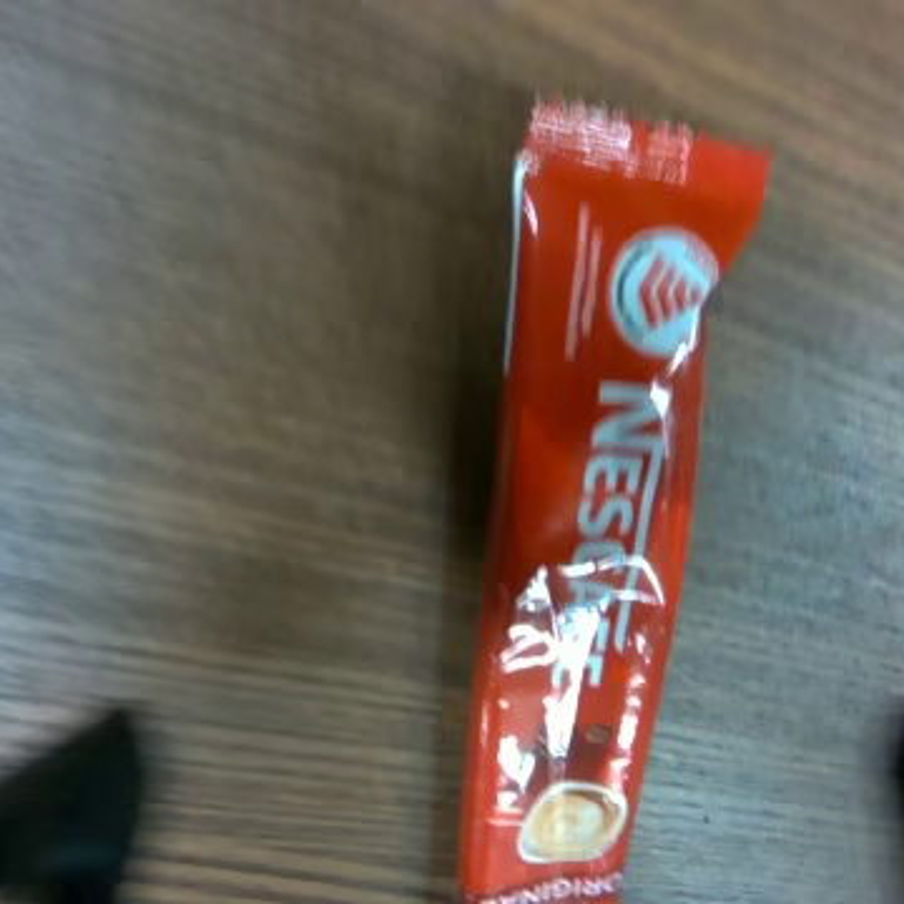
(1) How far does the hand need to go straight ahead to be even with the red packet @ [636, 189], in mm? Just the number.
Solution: 31
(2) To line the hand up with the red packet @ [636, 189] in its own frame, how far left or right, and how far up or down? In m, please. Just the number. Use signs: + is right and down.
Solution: [+0.014, -0.058]
